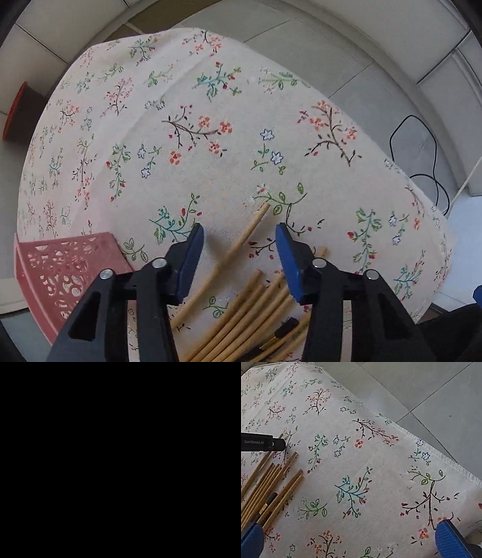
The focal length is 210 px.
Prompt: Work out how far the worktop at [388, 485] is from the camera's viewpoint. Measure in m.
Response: Around 0.20 meters

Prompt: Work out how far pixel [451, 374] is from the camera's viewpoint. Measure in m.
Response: Around 0.51 meters

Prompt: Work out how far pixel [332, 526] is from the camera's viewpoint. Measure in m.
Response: Around 0.22 meters

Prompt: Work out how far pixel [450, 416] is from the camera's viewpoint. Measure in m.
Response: Around 0.47 meters

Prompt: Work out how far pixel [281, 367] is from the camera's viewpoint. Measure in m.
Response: Around 0.43 meters

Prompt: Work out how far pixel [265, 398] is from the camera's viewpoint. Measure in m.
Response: Around 0.41 meters

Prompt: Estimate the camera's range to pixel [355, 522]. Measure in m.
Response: Around 0.21 meters

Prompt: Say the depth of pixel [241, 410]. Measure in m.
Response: Around 0.45 meters

